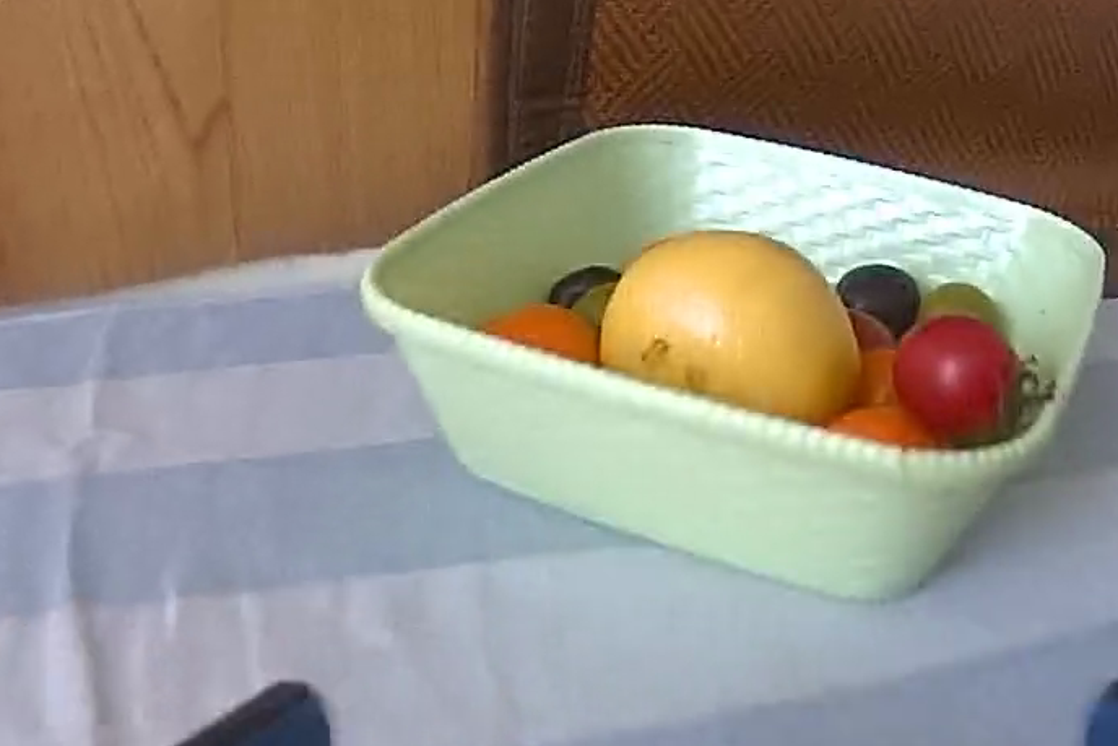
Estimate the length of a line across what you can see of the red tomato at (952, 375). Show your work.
True span: about 2.7 cm
Endpoints: (898, 354), (1011, 399)
Span in pixels = sqrt((1011 - 898)^2 + (399 - 354)^2) = 122 px
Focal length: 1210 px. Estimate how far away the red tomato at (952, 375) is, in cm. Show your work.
Depth = focal length * true span / span in pixels = 1210 * 2.7 / 122 = 26.8 cm
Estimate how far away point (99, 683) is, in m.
0.226
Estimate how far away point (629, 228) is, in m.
0.399
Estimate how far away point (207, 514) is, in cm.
28.4
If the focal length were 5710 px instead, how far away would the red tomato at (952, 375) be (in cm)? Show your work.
Depth = focal length * true span / span in pixels = 5710 * 2.7 / 122 = 126.4 cm
